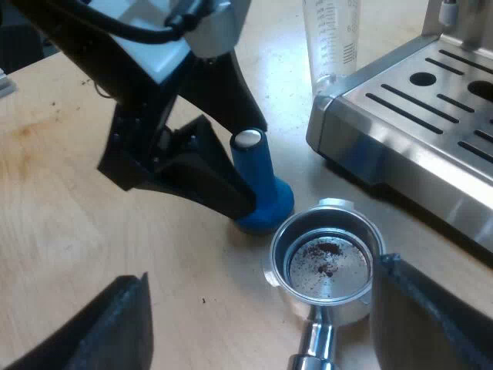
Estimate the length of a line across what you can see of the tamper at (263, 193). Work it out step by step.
Real size ≈ 7.5 cm
Edges: (259, 129), (266, 233)
Size in pixels = √((266 - 259)² + (233 - 129)²) = 104 px
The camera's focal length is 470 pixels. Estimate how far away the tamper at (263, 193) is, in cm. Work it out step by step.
Distance = focal length · real size / size in pixels = 470 · 7.5 / 104 = 33.9 cm
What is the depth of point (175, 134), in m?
0.252
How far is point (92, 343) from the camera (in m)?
0.081
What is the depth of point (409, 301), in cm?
9.6
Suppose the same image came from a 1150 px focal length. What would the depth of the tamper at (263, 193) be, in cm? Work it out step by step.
Distance = focal length · real size / size in pixels = 1150 · 7.5 / 104 = 82.9 cm
